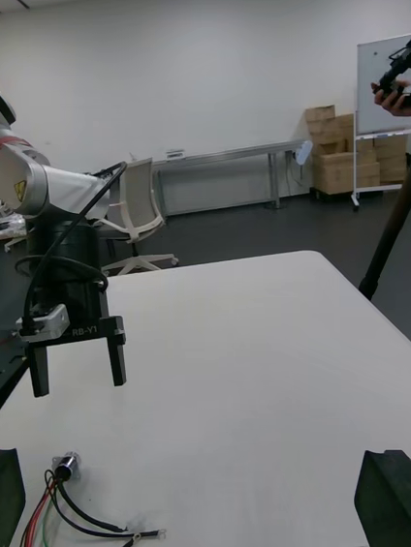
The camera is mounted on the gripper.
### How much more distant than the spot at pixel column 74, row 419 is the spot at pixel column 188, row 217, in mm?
The spot at pixel column 188, row 217 is farther by 4803 mm.

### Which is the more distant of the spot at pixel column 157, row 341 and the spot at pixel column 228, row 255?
I'd go with the spot at pixel column 228, row 255.

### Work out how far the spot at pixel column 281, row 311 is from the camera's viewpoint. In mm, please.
Estimated at 845 mm.

